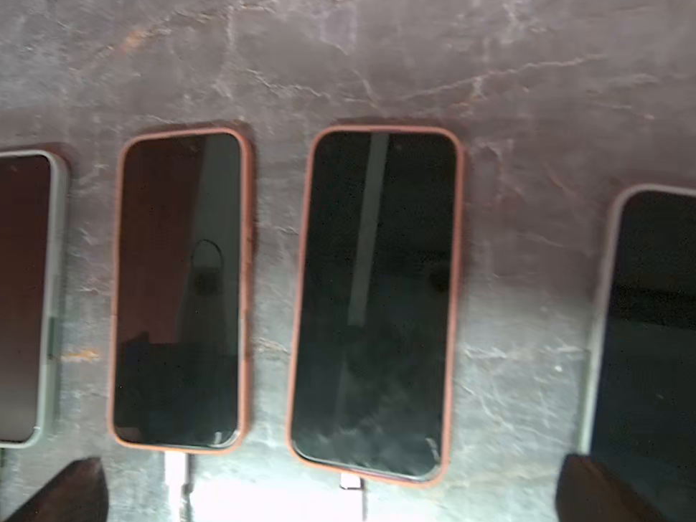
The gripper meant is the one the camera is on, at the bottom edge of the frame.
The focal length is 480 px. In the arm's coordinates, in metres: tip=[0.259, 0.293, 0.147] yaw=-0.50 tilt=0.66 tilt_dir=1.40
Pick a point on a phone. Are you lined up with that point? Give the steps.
Phone: pixel (383, 187)
Going straight down, the gripper lands at: (398, 380)
Error right in the image ≈ -0.005 m
Error up in the image ≈ 0.084 m
Image right, in the arm's axes = (cos(yaw), sin(yaw)) = (cos(-0.50), sin(-0.50)) = (0.878, -0.479)
Image up, in the arm's axes = (-sin(yaw), cos(yaw)) = (0.479, 0.878)
Move = error right * image right + error up * image up = -0.005 * (0.878, -0.479) + 0.084 * (0.479, 0.878) = (0.036, 0.076) m
Target = tip + move = (0.259, 0.293) + (0.036, 0.076) = (0.295, 0.369) m
Length of the move = sqrt(0.036^2 + 0.076^2) = 0.084 m
Lined up (within 0.02 m)? 0.084 >= 0.02, so no
